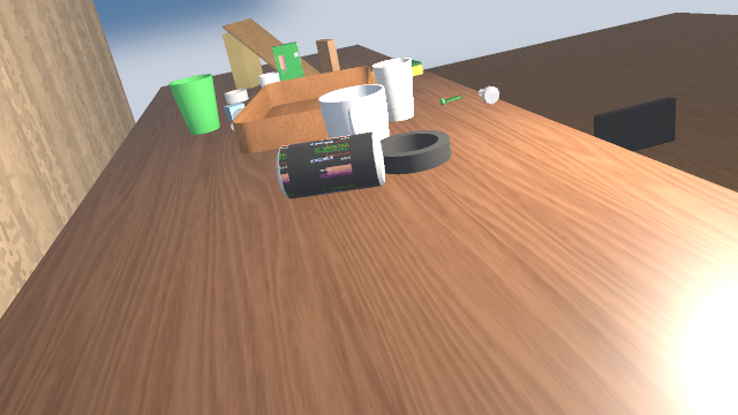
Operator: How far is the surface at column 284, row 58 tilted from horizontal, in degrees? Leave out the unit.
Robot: 90
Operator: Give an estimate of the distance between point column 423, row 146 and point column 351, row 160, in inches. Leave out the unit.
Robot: 6.6
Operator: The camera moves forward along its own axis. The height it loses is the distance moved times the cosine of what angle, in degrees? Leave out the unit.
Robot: 67
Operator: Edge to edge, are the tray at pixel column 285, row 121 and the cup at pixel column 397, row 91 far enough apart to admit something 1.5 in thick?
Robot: Nope.
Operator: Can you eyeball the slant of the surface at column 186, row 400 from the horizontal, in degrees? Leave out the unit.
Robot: 0
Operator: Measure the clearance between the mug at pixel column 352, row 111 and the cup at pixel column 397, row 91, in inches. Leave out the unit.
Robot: 2.1
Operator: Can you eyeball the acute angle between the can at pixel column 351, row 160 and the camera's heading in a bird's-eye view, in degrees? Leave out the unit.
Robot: 82
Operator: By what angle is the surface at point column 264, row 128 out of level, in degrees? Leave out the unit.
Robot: 90
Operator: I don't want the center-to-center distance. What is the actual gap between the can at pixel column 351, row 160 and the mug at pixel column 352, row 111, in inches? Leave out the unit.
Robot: 2.8
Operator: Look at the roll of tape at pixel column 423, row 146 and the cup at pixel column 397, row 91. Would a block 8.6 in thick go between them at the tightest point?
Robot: Nope.
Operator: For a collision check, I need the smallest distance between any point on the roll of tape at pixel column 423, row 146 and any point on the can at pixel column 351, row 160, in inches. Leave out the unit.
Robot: 0.2
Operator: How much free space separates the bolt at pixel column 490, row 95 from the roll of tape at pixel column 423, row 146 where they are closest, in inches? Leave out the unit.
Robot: 7.9
